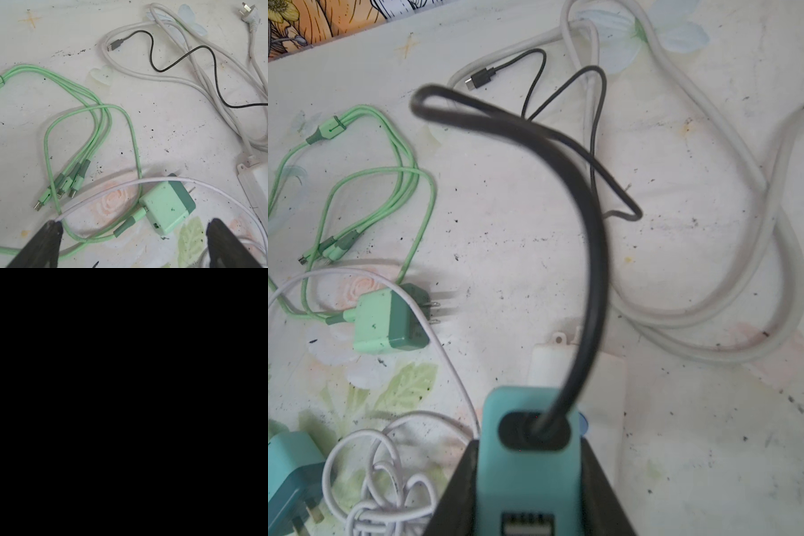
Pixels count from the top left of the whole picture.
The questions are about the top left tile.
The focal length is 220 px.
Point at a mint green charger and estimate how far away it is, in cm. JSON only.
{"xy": [166, 204], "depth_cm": 22.1}
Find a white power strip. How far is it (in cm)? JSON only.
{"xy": [266, 184], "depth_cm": 25.6}
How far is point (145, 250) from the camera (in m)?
0.221
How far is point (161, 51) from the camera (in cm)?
36.2
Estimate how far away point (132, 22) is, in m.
0.378
